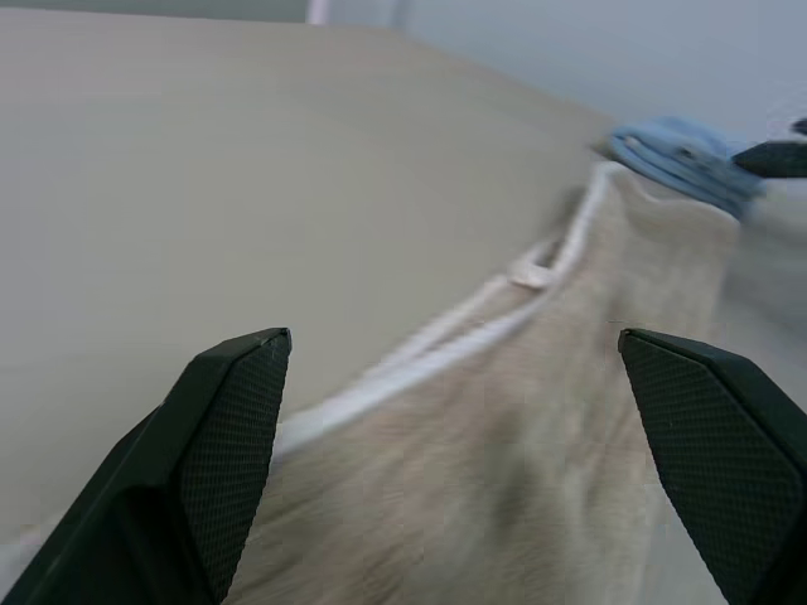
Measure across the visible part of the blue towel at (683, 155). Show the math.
Actual size ≈ 14.0 cm
Opposite edges: (622, 127), (763, 191)
Apparent size = √((763 − 622)² + (191 − 127)²) = 155 px
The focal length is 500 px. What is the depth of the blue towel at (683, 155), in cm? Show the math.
Distance = focal length × actual size / apparent size = 500 × 14.0 / 155 = 45.2 cm
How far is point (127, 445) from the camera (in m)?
0.063
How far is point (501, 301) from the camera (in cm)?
23.7
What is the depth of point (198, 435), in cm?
6.3
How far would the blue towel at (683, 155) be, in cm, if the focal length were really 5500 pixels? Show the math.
Distance = focal length × actual size / apparent size = 5500 × 14.0 / 155 = 496.8 cm
